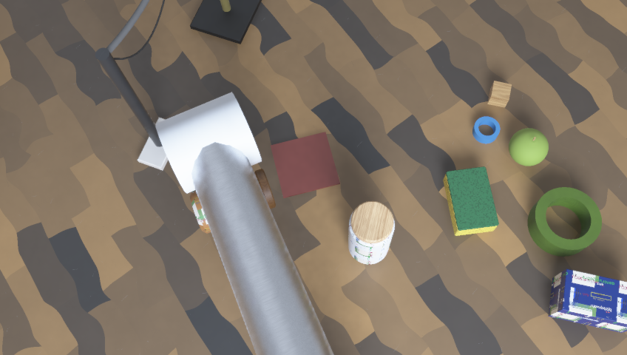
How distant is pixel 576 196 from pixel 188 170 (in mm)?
698

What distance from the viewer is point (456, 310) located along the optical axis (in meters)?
1.10

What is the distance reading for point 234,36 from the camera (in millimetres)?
1290

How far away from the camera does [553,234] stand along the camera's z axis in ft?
3.57

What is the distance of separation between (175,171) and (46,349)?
1.786ft

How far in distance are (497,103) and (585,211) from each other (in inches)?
10.17

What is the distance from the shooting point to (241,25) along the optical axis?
1.30m

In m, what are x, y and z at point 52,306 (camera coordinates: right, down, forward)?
(-0.459, 0.227, 1.128)

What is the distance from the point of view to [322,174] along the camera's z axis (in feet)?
3.91

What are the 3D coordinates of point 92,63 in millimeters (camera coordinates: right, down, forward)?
(-448, -229, 1298)

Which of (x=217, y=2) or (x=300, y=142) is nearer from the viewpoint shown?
(x=300, y=142)

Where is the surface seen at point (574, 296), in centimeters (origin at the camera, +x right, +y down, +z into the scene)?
(41.8, 19.1, 102.6)

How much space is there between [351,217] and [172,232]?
13.99 inches

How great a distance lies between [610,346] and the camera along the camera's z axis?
106.8cm

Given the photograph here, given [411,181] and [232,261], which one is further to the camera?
[411,181]

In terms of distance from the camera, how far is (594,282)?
103.3 cm

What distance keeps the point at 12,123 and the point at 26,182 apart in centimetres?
13.1

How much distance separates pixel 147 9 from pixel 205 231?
553 mm

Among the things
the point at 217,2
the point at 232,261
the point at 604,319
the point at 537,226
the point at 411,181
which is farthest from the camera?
the point at 217,2

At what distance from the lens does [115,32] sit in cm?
132.2

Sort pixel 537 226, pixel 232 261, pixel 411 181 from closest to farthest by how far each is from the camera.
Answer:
pixel 232 261 → pixel 537 226 → pixel 411 181

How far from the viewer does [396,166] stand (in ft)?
3.92
